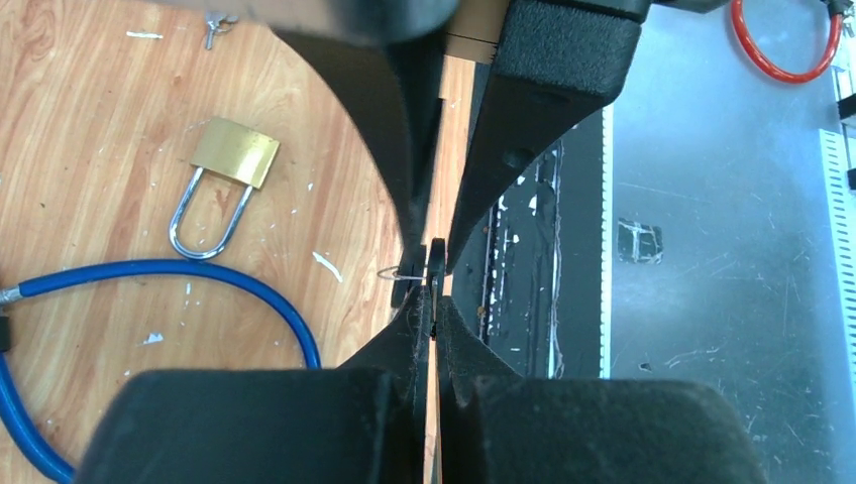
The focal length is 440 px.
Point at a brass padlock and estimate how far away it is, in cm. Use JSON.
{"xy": [236, 151], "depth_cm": 35.0}
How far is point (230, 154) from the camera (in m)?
0.348
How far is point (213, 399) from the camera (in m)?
0.033
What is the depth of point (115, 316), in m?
0.316
